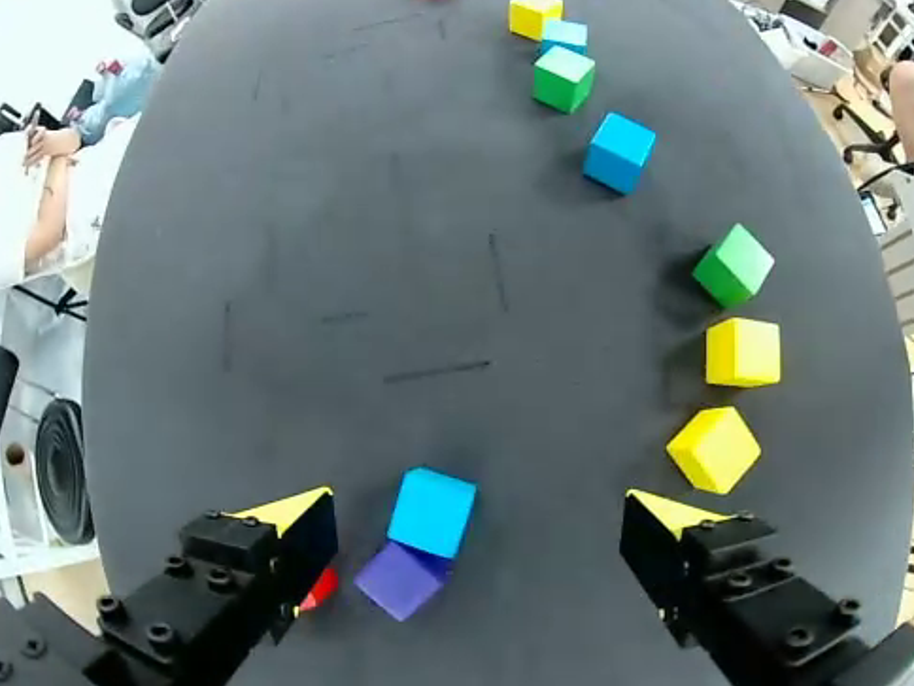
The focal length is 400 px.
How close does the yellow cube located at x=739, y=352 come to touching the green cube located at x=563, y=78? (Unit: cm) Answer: 15.4
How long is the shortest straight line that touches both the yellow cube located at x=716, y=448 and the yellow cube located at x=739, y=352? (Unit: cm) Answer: 1.4
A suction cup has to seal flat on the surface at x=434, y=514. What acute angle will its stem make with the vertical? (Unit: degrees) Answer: 5
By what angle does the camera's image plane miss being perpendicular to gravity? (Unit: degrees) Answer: 13
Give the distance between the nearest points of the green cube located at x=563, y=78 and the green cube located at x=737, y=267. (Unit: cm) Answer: 11.9
